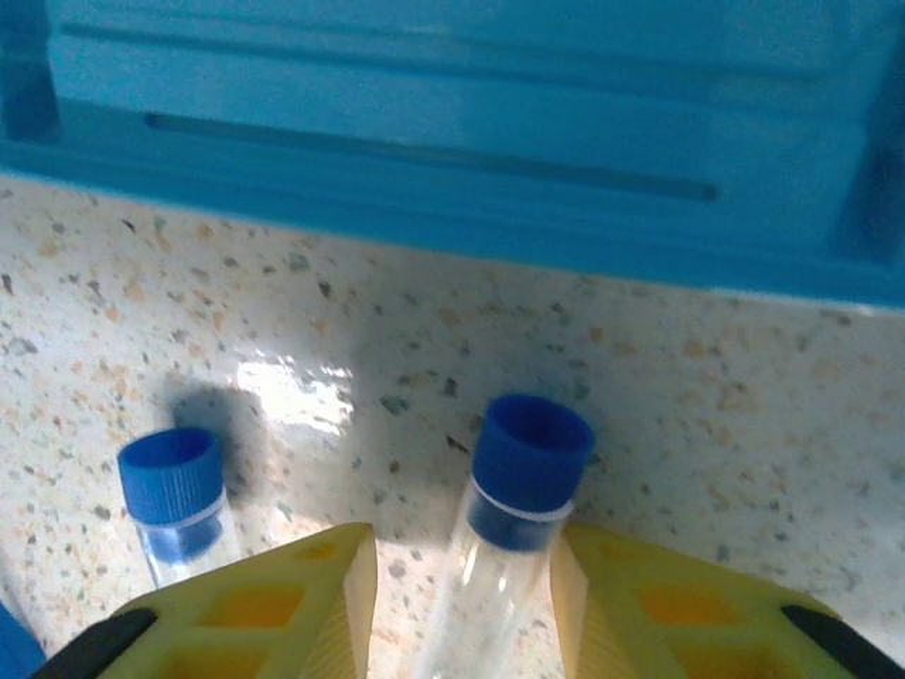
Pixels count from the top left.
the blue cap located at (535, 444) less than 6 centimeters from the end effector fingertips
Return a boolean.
true
